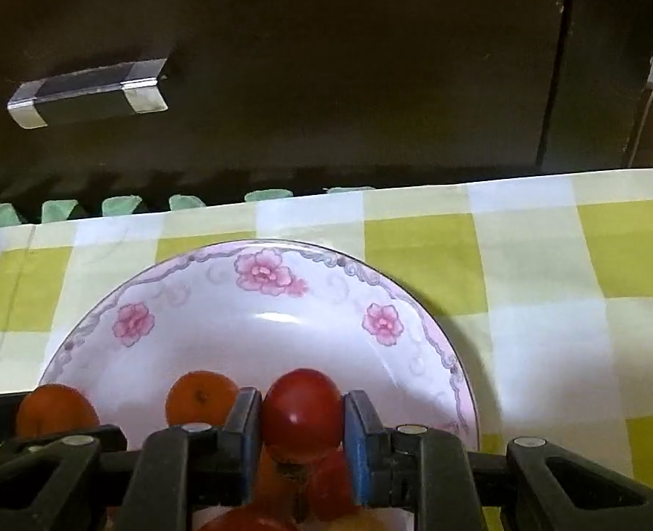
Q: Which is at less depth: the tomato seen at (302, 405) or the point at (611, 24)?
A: the tomato seen at (302, 405)
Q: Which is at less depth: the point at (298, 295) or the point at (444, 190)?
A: the point at (298, 295)
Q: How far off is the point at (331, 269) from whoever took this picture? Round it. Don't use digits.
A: twenty-three centimetres
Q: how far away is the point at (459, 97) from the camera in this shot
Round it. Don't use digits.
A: twenty-four centimetres
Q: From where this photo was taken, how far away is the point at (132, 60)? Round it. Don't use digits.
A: twenty-three centimetres
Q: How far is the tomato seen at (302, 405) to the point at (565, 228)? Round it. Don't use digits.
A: eighteen centimetres
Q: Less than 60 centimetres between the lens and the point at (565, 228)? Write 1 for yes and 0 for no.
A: 1
